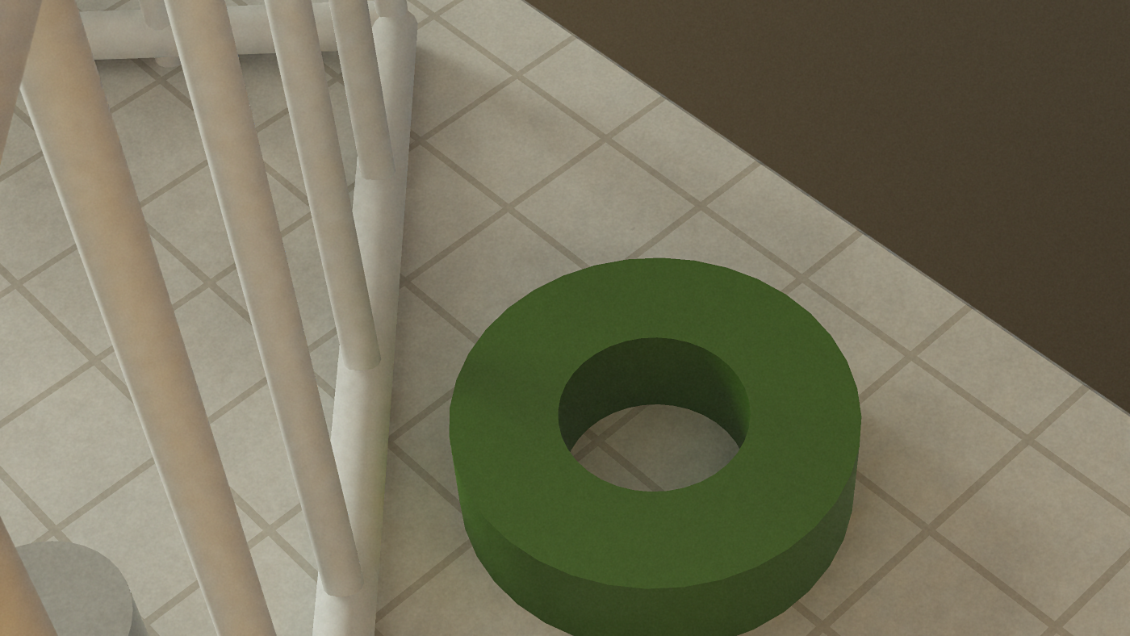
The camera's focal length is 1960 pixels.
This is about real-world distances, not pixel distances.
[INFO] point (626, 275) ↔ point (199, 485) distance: 14.6 cm
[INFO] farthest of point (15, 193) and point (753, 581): point (15, 193)
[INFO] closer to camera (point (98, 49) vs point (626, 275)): point (626, 275)
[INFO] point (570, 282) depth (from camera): 34.5 cm
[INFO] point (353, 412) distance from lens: 33.8 cm
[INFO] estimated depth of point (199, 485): 21.1 cm
